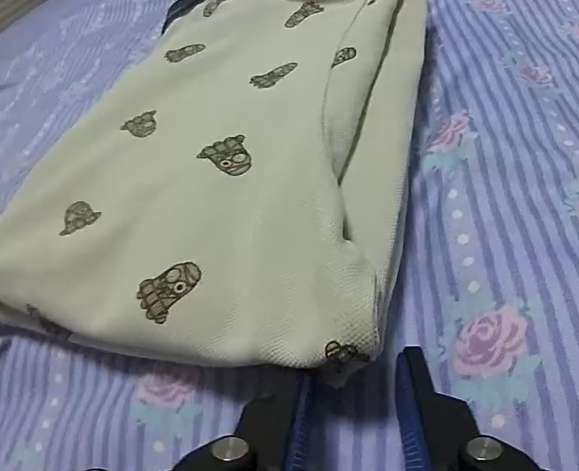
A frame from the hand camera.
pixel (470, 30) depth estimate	0.218 m
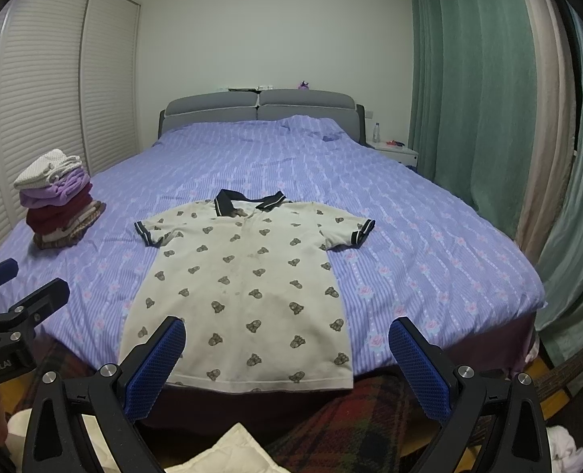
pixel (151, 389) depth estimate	0.068 m
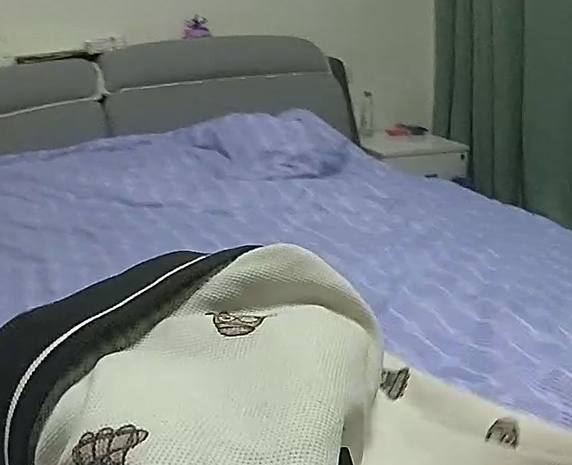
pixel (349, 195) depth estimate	1.278 m
